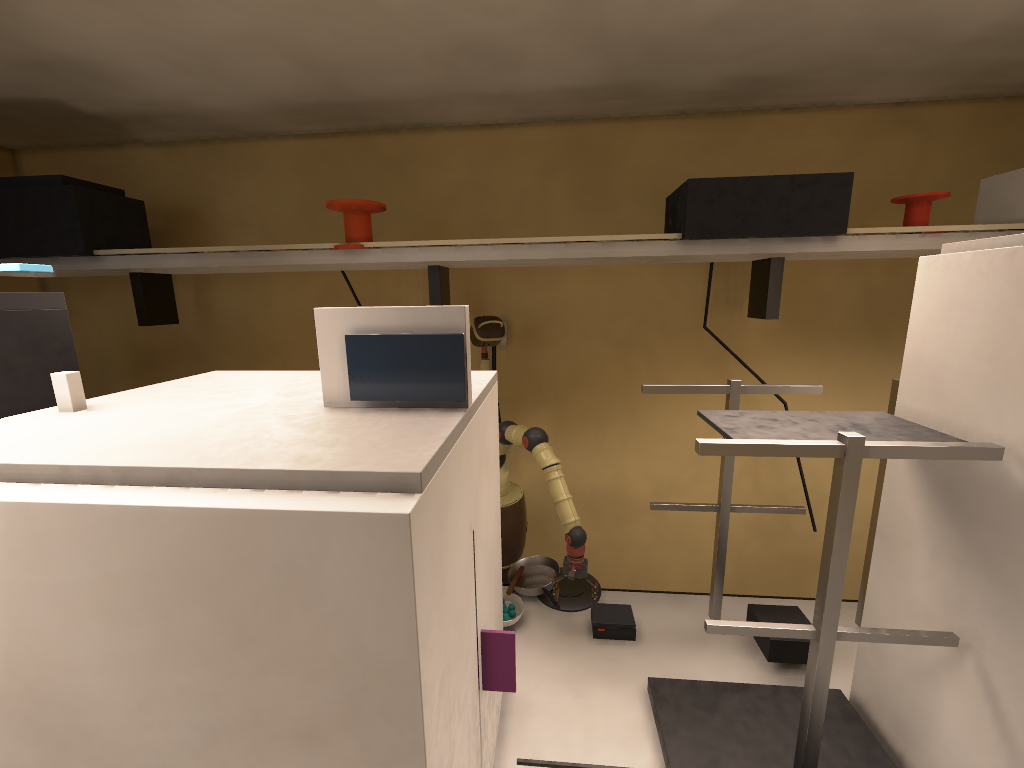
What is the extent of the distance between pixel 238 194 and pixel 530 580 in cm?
265.7

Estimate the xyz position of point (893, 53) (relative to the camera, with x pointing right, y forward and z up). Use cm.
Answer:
(148.7, 171.9, 128.8)

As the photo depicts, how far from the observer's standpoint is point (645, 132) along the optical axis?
7.530 ft

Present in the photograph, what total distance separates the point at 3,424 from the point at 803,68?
2739 millimetres

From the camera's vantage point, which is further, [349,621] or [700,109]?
[700,109]

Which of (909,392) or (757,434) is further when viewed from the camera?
(909,392)

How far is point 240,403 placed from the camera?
94.5cm

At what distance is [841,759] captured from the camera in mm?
1196

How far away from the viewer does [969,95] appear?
2104 mm

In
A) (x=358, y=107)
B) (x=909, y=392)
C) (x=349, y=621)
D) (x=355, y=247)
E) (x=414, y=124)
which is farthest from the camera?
(x=414, y=124)

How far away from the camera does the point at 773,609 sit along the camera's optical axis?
1.638 meters

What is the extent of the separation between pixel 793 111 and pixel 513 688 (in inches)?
109.37

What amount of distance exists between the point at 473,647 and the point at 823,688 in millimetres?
832

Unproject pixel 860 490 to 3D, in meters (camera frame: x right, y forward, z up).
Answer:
(2.019, 2.555, -0.617)

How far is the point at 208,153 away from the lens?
2.525 m

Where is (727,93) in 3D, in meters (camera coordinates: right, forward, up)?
(0.997, 2.041, 1.344)

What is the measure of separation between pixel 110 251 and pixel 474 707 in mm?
2439

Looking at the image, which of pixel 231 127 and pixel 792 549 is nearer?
pixel 231 127

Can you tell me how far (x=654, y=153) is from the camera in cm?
231.1

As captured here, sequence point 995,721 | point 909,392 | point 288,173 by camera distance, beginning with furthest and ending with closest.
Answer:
1. point 288,173
2. point 909,392
3. point 995,721

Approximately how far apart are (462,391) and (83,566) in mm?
578

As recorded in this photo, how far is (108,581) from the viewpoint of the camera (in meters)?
0.575

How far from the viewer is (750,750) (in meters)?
1.223
